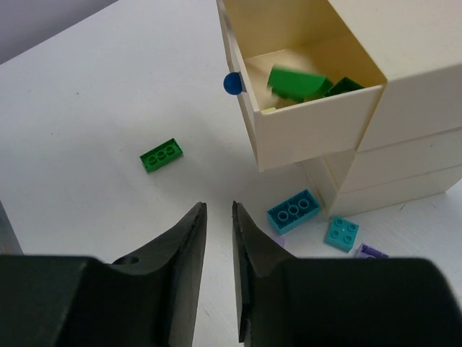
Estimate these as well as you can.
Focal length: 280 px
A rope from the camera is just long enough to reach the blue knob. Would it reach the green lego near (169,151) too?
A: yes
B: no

B

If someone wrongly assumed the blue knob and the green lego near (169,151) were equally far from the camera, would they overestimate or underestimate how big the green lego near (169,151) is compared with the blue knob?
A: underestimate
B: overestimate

A

